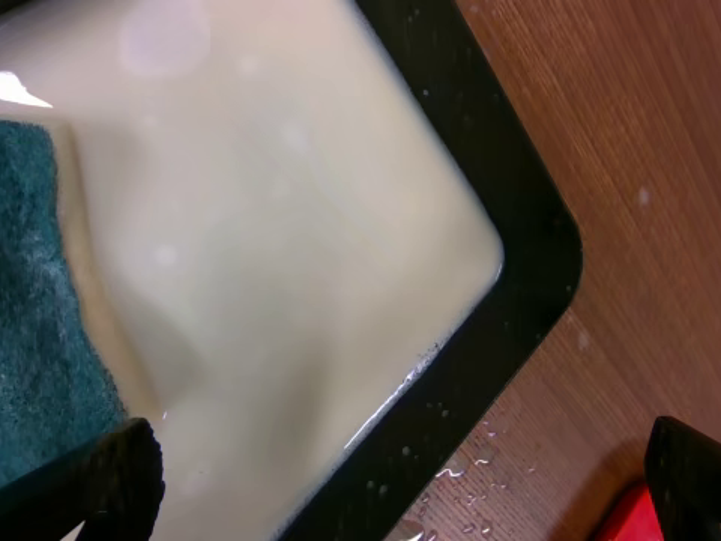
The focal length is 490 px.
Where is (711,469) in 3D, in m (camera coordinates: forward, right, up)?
(0.071, 0.055, -0.031)

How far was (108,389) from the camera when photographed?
0.485ft

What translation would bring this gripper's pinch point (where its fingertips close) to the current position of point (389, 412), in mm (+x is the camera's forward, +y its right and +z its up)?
(97, 4, -22)

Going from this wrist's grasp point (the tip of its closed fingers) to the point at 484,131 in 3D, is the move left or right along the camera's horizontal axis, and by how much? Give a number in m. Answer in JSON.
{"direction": "right", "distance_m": 0.038}

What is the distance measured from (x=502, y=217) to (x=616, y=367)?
0.431 feet

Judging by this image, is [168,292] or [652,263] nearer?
[168,292]

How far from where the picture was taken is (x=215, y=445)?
16.8cm

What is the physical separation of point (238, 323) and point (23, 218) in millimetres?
66

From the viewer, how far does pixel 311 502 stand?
0.181m

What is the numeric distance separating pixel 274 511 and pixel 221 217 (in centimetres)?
10.6

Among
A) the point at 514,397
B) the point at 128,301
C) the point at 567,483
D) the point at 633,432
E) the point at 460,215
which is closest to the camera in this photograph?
the point at 128,301

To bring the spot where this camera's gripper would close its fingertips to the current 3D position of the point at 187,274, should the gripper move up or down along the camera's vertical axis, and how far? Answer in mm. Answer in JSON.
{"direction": "up", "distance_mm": 33}

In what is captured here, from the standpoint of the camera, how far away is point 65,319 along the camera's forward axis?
0.140 m

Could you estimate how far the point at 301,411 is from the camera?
0.180 metres

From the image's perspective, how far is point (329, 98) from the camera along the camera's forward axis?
17.6cm

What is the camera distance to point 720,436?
319 millimetres

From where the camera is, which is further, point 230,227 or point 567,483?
point 567,483

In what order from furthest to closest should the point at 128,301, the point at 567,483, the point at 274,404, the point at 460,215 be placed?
the point at 567,483
the point at 460,215
the point at 274,404
the point at 128,301

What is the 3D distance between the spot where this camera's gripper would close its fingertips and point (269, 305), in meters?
0.090

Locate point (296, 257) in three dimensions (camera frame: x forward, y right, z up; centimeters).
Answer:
(17.5, -2.2, 0.5)

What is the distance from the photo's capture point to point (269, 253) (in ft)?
0.562

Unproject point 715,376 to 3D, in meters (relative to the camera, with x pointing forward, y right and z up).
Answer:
(0.310, 0.243, -0.072)

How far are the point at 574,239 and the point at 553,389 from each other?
0.098 metres

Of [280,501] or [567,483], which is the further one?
[567,483]

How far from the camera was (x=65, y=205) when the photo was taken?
14.5 centimetres

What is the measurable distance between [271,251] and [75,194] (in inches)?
2.30

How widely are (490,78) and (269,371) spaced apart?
0.125 m
